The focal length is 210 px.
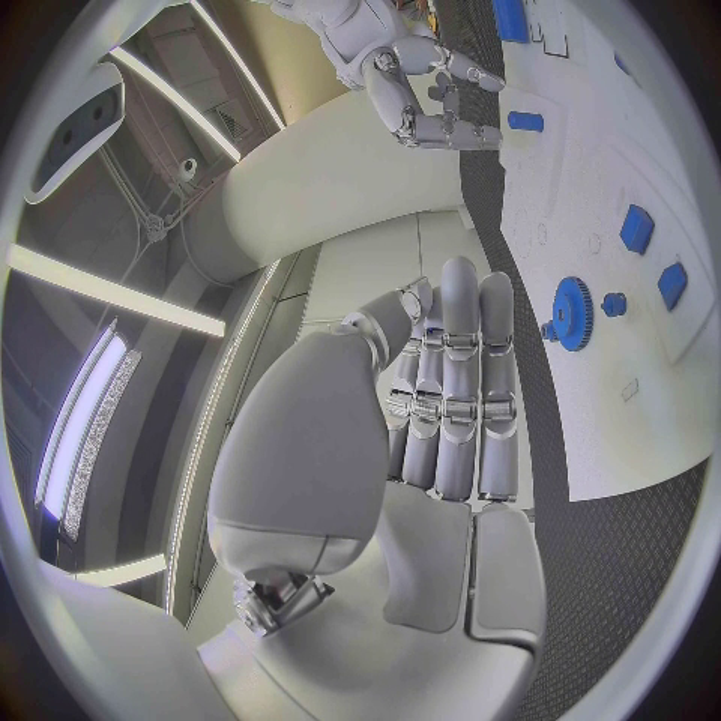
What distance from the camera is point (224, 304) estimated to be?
159.2 centimetres

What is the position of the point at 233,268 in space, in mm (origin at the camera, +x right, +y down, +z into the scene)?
(-1085, -630, 1426)

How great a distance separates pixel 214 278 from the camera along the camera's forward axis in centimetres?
151.2

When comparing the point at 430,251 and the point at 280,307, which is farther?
the point at 280,307

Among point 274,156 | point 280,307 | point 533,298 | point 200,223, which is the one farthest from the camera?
point 280,307

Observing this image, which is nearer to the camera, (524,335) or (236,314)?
(524,335)

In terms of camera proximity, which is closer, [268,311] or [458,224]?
[458,224]

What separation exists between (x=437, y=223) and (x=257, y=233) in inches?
50.15

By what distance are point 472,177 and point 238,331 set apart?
1586 mm

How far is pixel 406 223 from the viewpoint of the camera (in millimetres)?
1404

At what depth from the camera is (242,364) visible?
1.579 m

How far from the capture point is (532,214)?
0.638 feet

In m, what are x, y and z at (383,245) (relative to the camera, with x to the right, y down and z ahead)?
(0.139, -0.685, 1.396)

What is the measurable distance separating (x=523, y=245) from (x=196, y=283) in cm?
208.3

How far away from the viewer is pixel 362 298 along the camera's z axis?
1265 millimetres

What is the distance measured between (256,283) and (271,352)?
0.474m

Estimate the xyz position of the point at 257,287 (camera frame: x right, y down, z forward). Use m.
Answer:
(-0.866, -0.489, 1.485)

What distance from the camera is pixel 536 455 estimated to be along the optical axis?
0.273 m

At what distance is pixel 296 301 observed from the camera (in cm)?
170.6

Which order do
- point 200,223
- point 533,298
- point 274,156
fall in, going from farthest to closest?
1. point 200,223
2. point 274,156
3. point 533,298

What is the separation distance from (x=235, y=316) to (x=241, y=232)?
0.521 m

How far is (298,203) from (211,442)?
153.4 cm

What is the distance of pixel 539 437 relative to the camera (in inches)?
10.39
